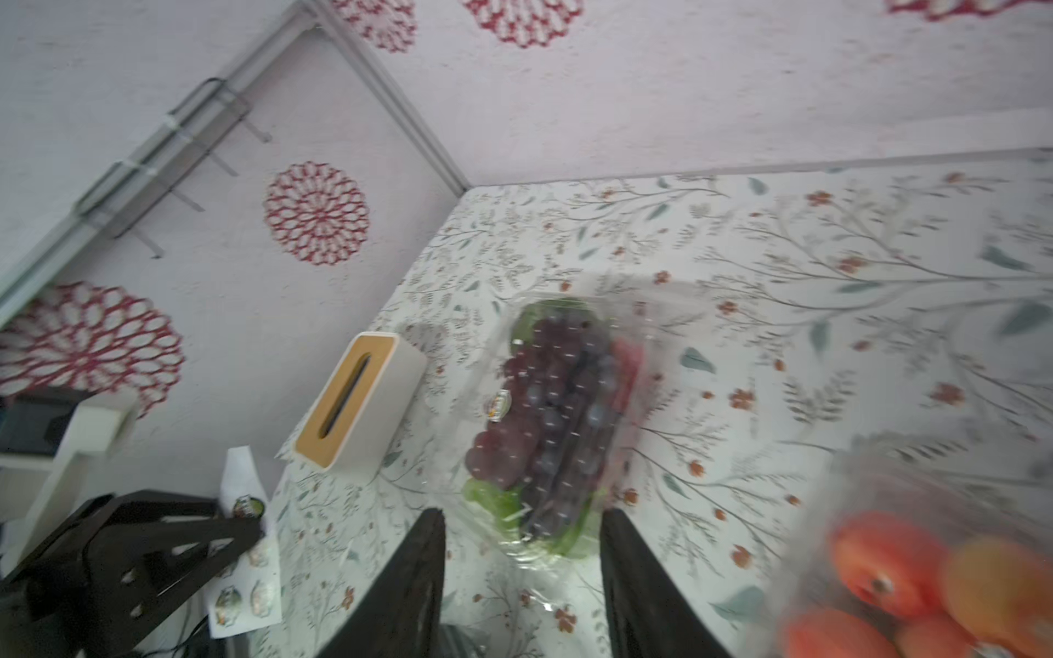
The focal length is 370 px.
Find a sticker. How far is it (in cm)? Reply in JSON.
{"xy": [228, 604], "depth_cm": 24.9}
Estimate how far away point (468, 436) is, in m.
0.419
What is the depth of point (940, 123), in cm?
31.0
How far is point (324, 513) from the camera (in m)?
0.488
